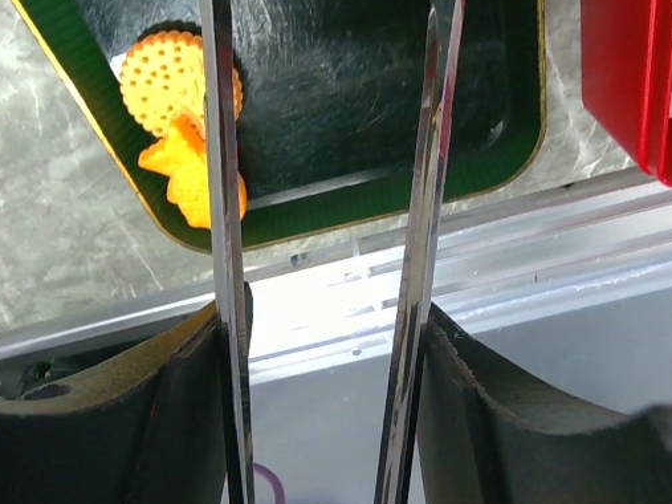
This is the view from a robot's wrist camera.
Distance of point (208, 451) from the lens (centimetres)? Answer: Depth: 10.9 centimetres.
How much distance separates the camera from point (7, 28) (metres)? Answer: Its depth is about 0.208 metres.
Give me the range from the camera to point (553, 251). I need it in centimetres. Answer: Depth: 29.7 centimetres.
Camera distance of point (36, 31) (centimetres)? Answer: 18.6 centimetres or so.
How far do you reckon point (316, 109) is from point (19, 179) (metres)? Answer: It comes to 0.150 metres.
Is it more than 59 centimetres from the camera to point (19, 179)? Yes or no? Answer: no
